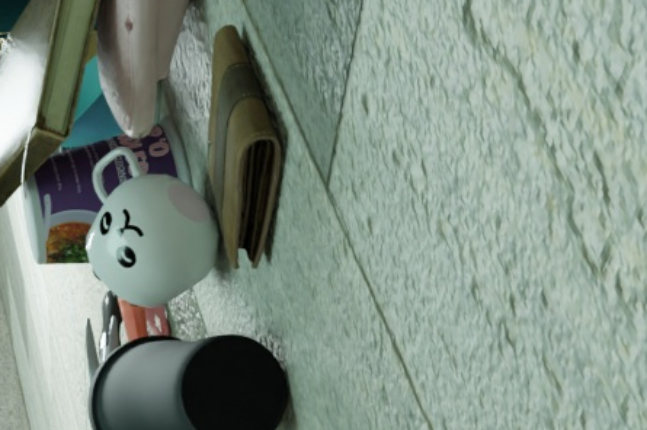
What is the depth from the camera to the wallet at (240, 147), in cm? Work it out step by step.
Opposite edges: (240, 35), (229, 268)
True size parallel to the image plane ≈ 14.4 cm
Apparent size = √((240 - 229)² + (268 - 35)²) = 233 px
Focal length ≈ 1330 px
Depth = focal length · true size / apparent size = 1330 · 14.4 / 233 = 82.2 cm
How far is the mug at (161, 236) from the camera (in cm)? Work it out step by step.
Opposite edges: (134, 151), (135, 306)
True size parallel to the image plane ≈ 11.2 cm
Apparent size = √((135 - 134)² + (306 - 151)²) = 155 px
Depth = focal length · true size / apparent size = 1330 · 11.2 / 155 = 96.1 cm
